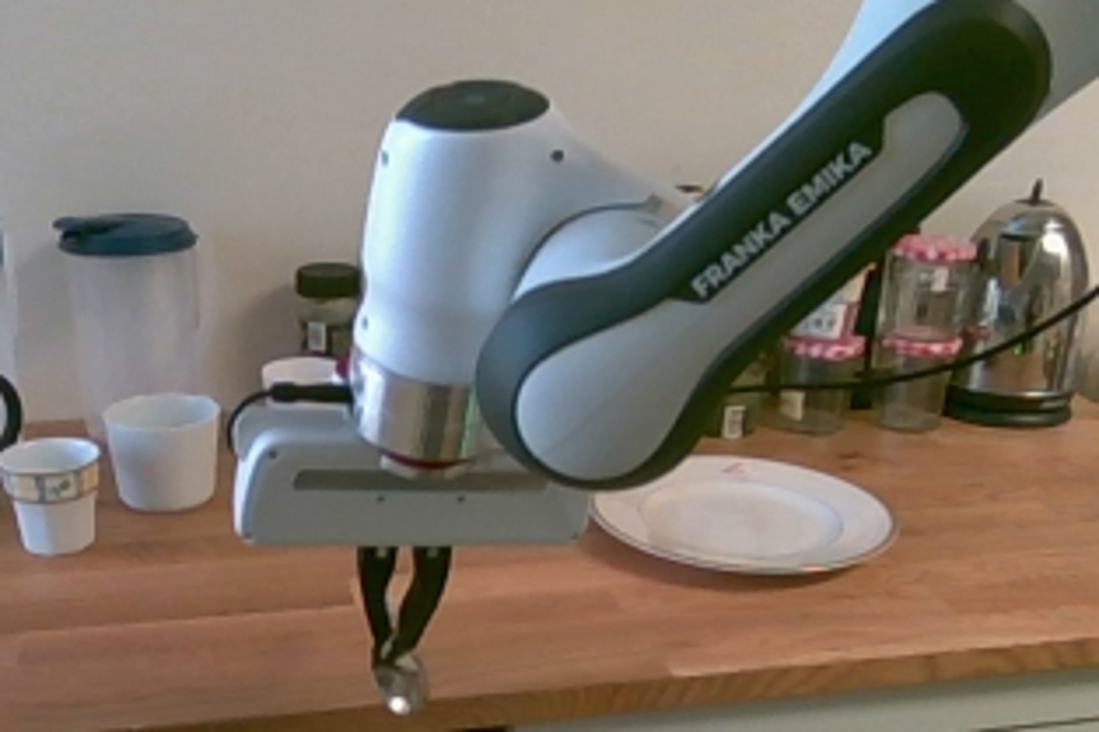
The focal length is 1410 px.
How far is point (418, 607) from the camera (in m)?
0.839
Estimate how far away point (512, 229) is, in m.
0.654
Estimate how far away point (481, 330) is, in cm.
68.7
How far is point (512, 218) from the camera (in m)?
0.651
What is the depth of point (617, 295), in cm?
57.1
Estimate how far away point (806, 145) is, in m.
0.529
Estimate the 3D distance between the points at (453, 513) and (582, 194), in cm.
20.3
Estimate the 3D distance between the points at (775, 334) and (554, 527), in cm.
25.2
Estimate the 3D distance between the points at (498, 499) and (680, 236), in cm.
24.9
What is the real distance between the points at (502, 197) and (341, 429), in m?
0.162
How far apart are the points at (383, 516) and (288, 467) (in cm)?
6.4
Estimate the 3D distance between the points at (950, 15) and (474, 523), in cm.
36.8
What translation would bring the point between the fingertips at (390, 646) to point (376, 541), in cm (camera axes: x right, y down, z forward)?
-0.8, -6.3, -7.8
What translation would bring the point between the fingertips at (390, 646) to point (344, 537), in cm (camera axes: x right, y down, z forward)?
-2.6, -6.5, -8.3
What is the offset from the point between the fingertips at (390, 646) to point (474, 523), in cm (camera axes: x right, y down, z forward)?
4.7, -7.3, -7.9
